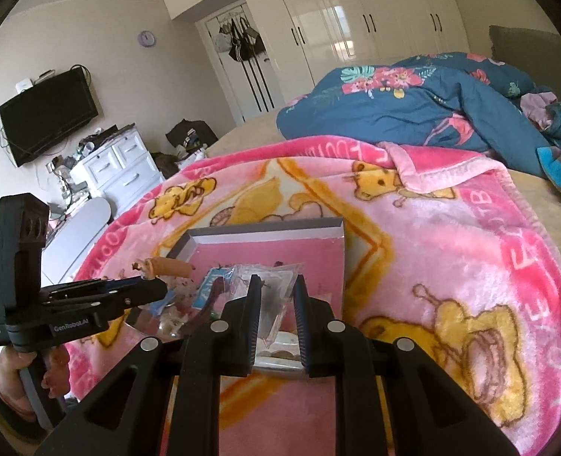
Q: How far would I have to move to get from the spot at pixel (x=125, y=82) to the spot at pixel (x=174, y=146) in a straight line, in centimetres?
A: The distance is about 87.8 centimetres.
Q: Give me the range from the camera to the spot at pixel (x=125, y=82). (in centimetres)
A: Depth: 142.4 centimetres.
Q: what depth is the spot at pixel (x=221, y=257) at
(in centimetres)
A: 39.3 centimetres or so.
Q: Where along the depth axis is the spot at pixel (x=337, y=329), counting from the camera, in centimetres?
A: Around 7.7 centimetres.
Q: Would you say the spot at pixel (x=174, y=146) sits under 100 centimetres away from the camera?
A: Nope.
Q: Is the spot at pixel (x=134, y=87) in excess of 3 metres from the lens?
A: Nope.
